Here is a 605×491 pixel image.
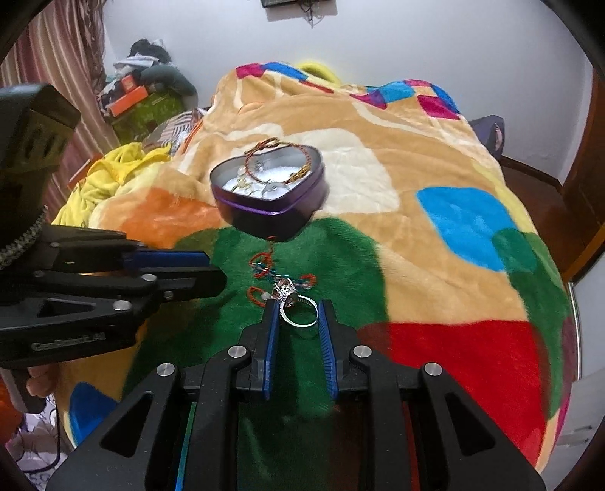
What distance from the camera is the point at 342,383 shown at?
6.7cm

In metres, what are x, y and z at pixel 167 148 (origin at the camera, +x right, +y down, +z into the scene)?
(-0.404, -0.324, 0.614)

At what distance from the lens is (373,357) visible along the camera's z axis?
0.073m

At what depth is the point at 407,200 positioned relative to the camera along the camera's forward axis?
0.588 ft

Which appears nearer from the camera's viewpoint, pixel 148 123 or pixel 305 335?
pixel 305 335

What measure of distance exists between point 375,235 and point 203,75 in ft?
5.959

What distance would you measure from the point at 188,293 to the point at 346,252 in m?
0.097

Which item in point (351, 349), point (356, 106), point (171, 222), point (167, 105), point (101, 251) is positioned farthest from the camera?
point (167, 105)

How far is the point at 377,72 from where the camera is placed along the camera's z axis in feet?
3.302

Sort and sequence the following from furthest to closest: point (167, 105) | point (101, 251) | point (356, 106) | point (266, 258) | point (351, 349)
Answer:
point (167, 105)
point (356, 106)
point (266, 258)
point (101, 251)
point (351, 349)

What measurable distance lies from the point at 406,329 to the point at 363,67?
1468 mm

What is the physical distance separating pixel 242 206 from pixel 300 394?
0.407 ft

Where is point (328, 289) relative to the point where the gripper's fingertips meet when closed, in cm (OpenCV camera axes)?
(1.8, -1.4, 0.4)

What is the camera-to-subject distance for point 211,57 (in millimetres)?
1128

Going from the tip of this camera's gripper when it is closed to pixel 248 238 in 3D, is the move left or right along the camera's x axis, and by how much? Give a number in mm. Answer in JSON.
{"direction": "left", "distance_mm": 36}

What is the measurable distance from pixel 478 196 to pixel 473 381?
6.76 inches

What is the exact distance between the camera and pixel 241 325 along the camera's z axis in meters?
0.127

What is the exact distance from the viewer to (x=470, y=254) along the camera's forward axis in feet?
0.425

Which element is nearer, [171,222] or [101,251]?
[101,251]

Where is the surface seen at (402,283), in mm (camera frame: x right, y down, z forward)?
(61, 19, 122)

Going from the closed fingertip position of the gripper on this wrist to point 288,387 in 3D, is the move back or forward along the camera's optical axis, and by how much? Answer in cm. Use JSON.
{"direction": "back", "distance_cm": 2.9}

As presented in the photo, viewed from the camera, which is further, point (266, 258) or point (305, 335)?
point (266, 258)

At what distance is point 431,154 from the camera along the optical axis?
22.1cm

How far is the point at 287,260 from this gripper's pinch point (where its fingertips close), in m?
0.039

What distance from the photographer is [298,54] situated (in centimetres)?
104.0

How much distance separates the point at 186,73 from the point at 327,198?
6.102 feet

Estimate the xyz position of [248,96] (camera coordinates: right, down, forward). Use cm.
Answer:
(-12.5, -41.3, 52.1)
